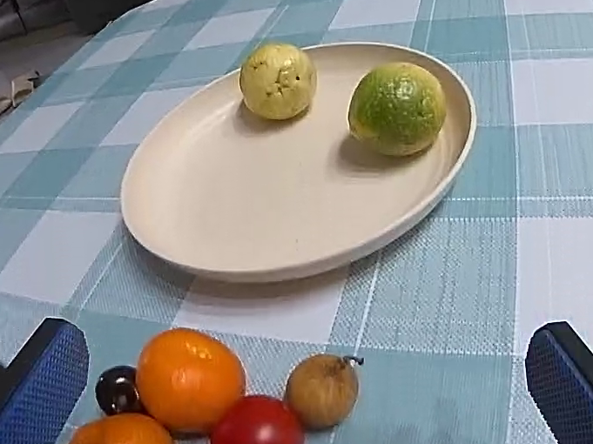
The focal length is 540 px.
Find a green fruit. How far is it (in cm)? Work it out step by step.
Pixel: (398, 110)
Edges: (347, 110), (446, 110)
Apparent size = 446 - 347 = 99 px
True size ≈ 4.9 cm
Distance from the camera = focal length · true size / apparent size = 540 · 4.9 / 99 = 26.7 cm
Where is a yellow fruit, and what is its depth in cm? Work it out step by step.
Pixel: (279, 81)
Edges: (277, 43), (277, 122)
Apparent size = 122 - 43 = 79 px
True size ≈ 4.8 cm
Distance from the camera = focal length · true size / apparent size = 540 · 4.8 / 79 = 32.8 cm
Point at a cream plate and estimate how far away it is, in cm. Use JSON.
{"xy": [248, 223], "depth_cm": 27.5}
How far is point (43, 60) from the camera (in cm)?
222.4
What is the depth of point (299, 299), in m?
0.233
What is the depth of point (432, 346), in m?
0.196
